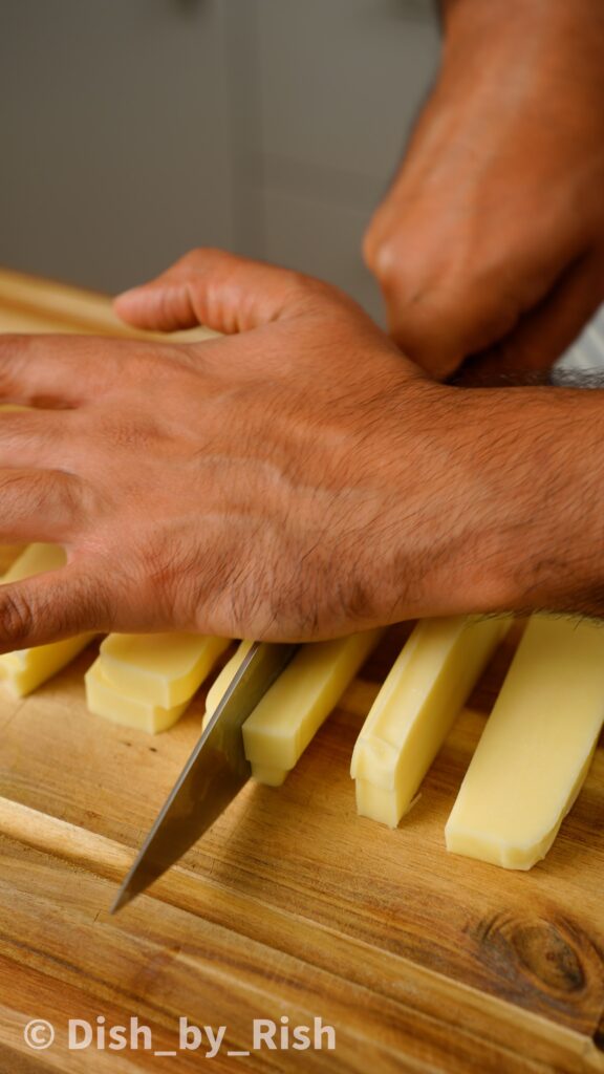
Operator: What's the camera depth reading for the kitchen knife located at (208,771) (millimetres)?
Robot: 515
